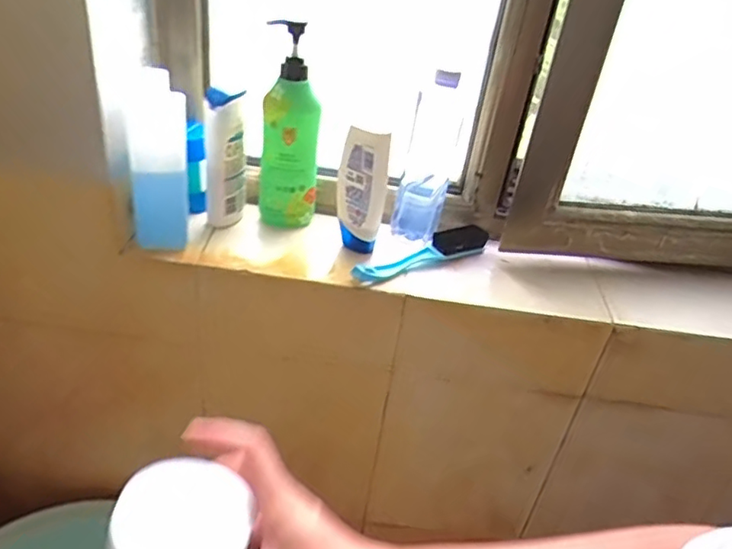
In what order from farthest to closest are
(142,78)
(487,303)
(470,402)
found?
(470,402)
(487,303)
(142,78)

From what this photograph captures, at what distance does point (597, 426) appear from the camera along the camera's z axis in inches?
32.16

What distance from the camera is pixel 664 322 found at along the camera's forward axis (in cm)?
73.7

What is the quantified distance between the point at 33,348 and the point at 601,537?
0.710 m

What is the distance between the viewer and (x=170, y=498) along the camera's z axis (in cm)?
38.6

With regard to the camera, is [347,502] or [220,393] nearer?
[220,393]

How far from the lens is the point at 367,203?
0.750 meters

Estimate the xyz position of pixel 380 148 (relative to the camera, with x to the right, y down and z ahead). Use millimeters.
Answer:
(16, -145, 706)

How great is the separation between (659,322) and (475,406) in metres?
0.249

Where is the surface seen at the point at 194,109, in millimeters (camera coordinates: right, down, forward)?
(-222, -213, 790)

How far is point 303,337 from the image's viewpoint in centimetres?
78.3

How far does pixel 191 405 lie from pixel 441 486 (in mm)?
387

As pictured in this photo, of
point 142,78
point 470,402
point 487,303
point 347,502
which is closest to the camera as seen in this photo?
point 142,78

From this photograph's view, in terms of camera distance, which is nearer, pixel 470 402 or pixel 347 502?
pixel 470 402

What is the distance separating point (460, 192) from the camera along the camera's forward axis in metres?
0.843

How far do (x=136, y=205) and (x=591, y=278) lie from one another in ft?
1.882

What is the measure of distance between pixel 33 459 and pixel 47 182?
0.468 metres

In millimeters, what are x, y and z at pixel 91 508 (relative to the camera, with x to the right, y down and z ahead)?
(-415, 354, 927)

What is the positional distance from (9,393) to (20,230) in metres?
0.256

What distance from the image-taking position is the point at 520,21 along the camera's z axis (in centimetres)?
73.6

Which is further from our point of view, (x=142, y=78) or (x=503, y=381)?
(x=503, y=381)

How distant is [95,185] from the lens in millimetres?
683

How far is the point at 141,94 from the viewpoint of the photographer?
0.644 meters
